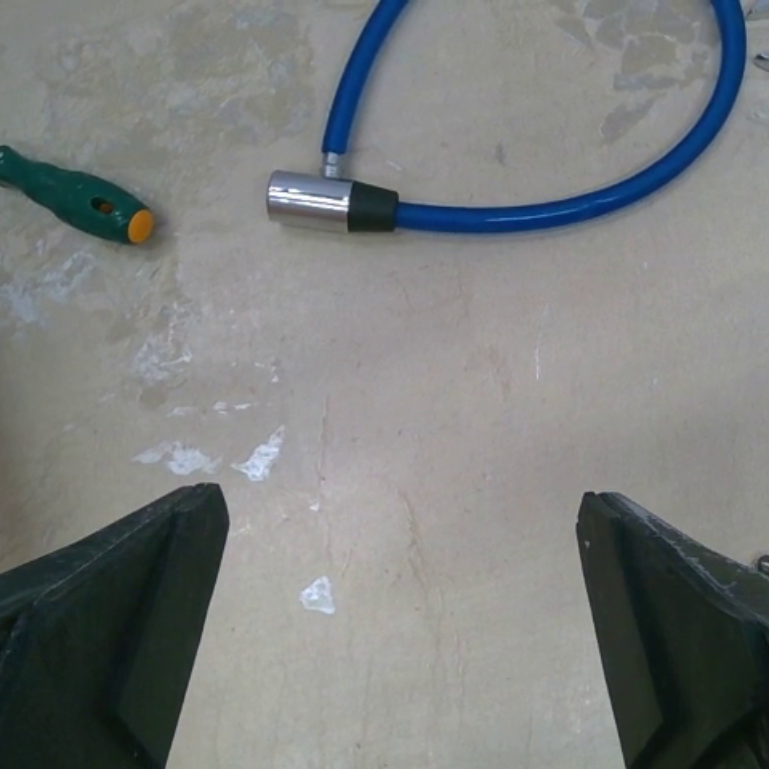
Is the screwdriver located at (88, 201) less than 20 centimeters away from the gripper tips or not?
no

